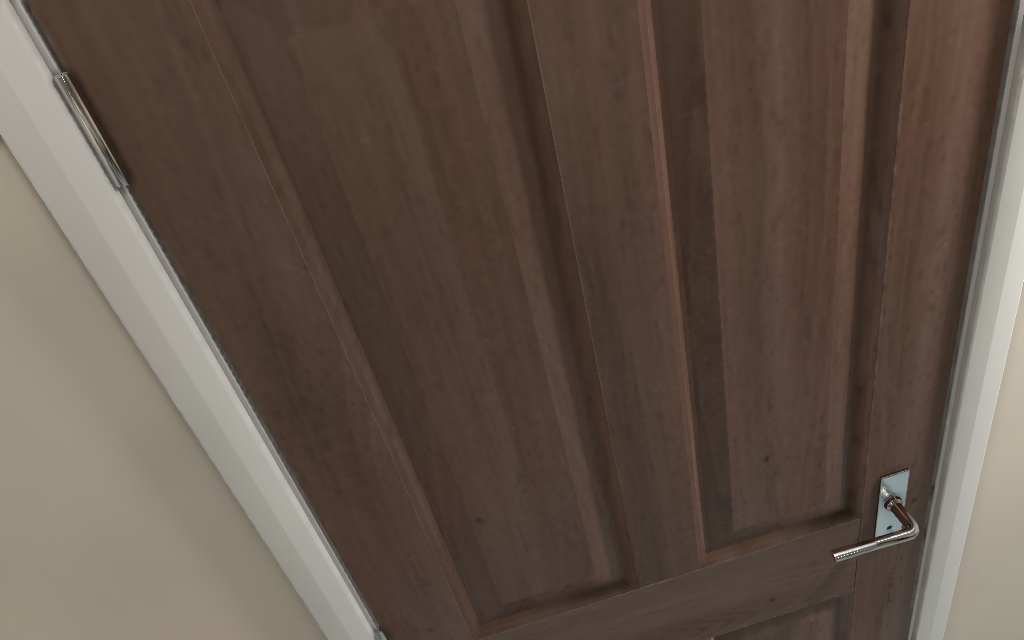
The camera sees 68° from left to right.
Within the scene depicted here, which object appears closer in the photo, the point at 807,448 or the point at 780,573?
the point at 807,448

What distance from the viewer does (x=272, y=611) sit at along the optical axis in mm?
926

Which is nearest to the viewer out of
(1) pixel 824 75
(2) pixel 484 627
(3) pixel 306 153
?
(3) pixel 306 153

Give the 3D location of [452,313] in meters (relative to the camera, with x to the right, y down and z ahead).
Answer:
(-0.059, -0.006, 0.746)

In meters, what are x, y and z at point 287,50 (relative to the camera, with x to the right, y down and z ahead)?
(-0.173, -0.207, 0.583)

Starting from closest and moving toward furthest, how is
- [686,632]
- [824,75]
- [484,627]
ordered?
[824,75] < [484,627] < [686,632]

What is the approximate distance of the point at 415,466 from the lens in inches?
33.86

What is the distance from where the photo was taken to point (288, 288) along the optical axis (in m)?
0.690

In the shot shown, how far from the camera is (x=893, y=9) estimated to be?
66.7 cm

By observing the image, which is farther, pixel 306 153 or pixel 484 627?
pixel 484 627

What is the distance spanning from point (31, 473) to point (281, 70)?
1.560 feet

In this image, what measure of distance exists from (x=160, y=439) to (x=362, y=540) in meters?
0.263

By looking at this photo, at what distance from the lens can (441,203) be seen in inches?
26.73

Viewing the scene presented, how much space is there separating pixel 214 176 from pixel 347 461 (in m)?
0.342

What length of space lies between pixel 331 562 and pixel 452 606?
192 mm

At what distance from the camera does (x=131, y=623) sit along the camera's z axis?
0.887m

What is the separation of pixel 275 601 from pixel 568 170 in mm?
628

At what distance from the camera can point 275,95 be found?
605 millimetres

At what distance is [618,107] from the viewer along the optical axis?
2.162 ft

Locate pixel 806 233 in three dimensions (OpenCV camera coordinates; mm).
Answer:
(303, -89, 780)

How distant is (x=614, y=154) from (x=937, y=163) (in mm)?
343

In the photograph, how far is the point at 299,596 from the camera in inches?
36.24
